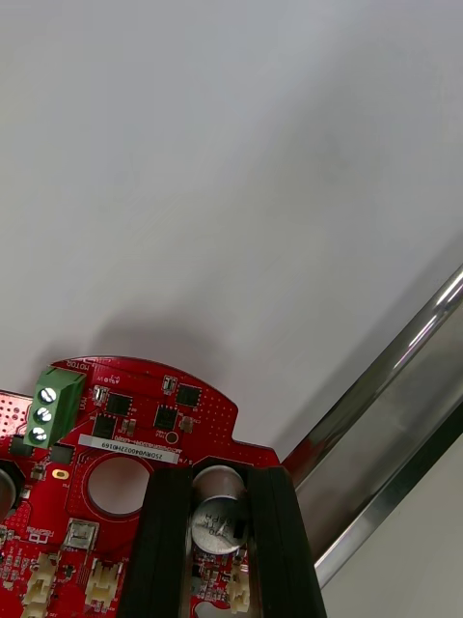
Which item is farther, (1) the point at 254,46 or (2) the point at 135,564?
(1) the point at 254,46

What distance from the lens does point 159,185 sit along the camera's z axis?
12.3 centimetres

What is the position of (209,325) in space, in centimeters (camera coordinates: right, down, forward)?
(-0.4, 0.9, 13.4)

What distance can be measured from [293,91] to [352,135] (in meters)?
0.03

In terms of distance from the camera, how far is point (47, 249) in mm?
119

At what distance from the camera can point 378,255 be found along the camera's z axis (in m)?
0.14

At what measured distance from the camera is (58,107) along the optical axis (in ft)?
0.37

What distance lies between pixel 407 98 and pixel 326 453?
133mm

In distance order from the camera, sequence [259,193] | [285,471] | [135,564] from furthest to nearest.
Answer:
[259,193], [285,471], [135,564]

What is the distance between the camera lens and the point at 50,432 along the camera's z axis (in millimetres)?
103

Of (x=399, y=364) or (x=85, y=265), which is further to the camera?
(x=399, y=364)

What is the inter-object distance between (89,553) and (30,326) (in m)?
0.07

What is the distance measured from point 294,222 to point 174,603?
111 mm

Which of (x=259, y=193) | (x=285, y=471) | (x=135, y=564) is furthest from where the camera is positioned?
(x=259, y=193)

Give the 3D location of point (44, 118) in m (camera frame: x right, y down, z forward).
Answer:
(-0.053, -0.054, 0.113)

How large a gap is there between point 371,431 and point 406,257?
0.07 m

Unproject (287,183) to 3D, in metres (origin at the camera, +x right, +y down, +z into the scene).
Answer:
(0.023, -0.040, 0.131)

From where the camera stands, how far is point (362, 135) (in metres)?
0.13

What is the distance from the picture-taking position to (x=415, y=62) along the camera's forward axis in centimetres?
13.2

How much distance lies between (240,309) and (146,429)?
2.02 inches

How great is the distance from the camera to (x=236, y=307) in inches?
5.32

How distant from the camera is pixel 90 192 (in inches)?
4.68

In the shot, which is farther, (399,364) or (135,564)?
(399,364)
